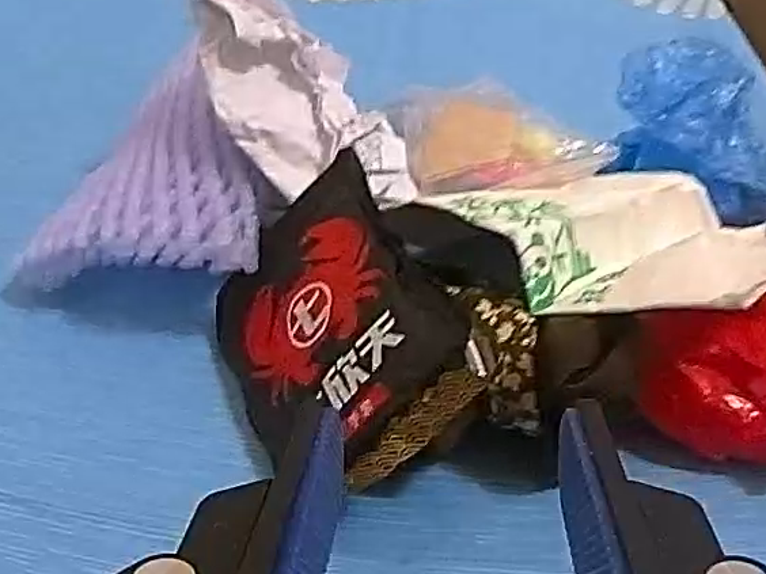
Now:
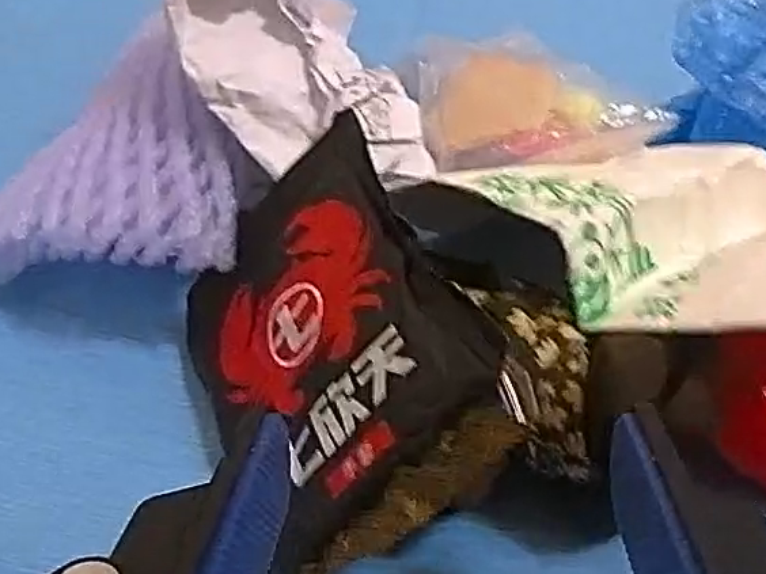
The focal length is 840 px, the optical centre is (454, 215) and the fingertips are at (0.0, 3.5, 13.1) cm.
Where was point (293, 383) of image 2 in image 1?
[308, 360]
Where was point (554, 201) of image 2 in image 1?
[512, 216]
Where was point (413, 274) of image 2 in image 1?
[402, 272]
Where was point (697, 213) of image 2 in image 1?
[629, 226]
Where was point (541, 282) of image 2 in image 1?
[501, 280]
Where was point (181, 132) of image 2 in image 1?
[211, 161]
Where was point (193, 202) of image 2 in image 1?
[225, 218]
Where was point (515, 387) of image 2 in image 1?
[480, 354]
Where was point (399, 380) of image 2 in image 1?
[392, 350]
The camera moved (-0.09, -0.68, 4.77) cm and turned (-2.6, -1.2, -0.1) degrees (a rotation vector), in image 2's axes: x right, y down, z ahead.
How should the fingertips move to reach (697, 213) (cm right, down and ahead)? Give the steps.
Same point in image 1: (629, 226)
Lens distortion: too large to triangulate
Depth ~ 18.0 cm
Right of the camera ~ 5.4 cm
Down from the camera ~ 0.0 cm
Offset = (right, down, depth) - fingertips = (5.4, 0.0, 18.0) - (0.0, 3.5, 13.1) = (5.4, -3.5, 4.9) cm
Between the fingers? no
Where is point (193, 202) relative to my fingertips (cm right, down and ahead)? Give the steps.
Same point in image 1: (225, 218)
Lens distortion: small
Without the rotation = (225, 218) rotated by (2.6, 1.2, 0.1) degrees = (244, 180)
Disparity in x = 244 - 193 = 51 px
Pixels from centre = 244 - 454 = -210 px
Depth = (focal length * move right - pixels from centre * move ahead) / disparity = (840 * (-0.09) - (-210) * 4.77) / 51 = (-75.6 - (-1001.7)) / 51 = 926.1 / 51 = 18.2 cm
Right of the camera ~ -5.8 cm
Down from the camera ~ -0.3 cm
Offset = (right, down, depth) - fingertips = (-5.8, -0.3, 18.2) - (0.0, 3.5, 13.1) = (-5.8, -3.8, 5.1) cm
Between the fingers? no
